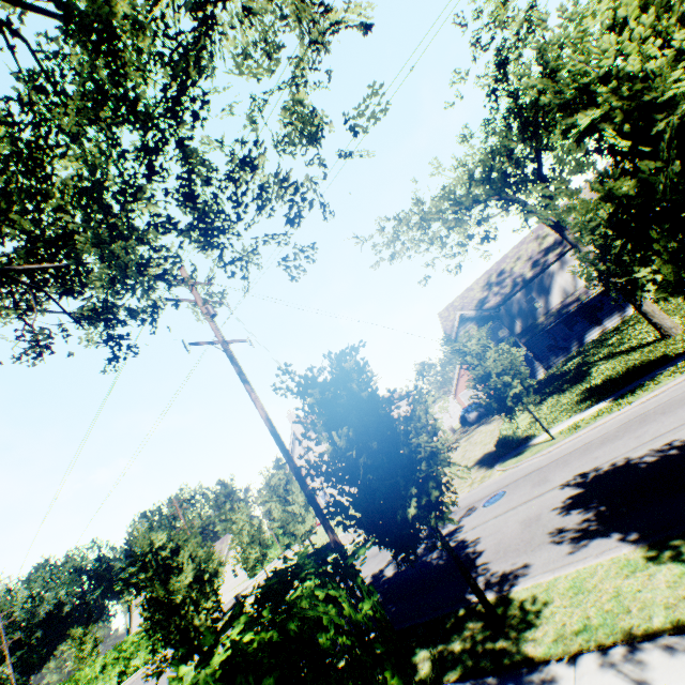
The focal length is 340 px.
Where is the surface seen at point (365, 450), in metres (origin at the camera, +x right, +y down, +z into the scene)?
(0.45, 2.08, 6.63)

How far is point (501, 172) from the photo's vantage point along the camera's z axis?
2347 centimetres

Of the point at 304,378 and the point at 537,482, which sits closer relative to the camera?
the point at 304,378

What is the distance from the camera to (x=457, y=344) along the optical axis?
1652 centimetres

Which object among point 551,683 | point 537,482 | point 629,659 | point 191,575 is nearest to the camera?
point 629,659

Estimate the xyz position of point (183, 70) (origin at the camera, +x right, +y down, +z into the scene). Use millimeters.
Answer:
(-1620, -2776, 3490)

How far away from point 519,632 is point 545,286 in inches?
1156

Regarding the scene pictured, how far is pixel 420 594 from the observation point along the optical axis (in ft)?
32.6

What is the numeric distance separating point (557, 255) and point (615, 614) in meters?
30.0

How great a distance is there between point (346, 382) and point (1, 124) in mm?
5984

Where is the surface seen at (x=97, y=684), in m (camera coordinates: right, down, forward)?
(-24.28, 33.95, 34.00)

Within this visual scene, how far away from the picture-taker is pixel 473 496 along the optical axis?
15.4 m

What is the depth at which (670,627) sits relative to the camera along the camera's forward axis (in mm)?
4285

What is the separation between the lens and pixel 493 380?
15523 mm

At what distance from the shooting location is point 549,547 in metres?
7.86

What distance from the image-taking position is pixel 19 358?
9070 mm

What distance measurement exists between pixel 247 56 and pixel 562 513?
494 inches

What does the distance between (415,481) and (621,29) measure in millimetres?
7618

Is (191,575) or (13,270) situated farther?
(191,575)

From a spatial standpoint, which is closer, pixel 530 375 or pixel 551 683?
pixel 551 683

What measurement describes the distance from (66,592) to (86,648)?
39946 millimetres

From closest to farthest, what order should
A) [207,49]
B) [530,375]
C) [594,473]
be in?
1. [207,49]
2. [594,473]
3. [530,375]

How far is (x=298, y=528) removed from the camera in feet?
75.1
